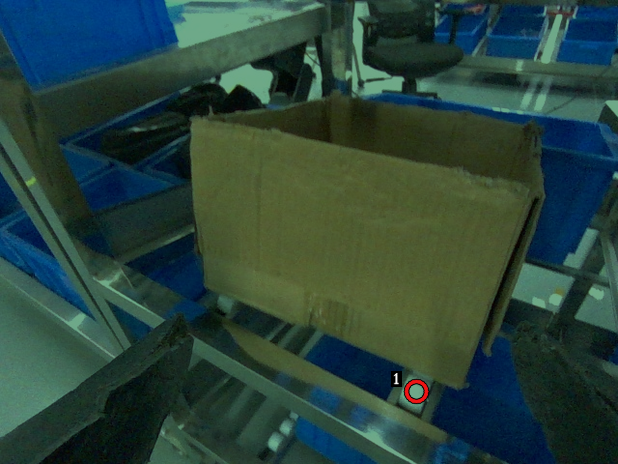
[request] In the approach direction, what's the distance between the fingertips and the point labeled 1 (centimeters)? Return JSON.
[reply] {"value_cm": 16.5}
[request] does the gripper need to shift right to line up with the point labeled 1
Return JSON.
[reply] {"value": true}
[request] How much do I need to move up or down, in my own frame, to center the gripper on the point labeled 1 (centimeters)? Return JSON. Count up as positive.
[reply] {"up_cm": -23.2}
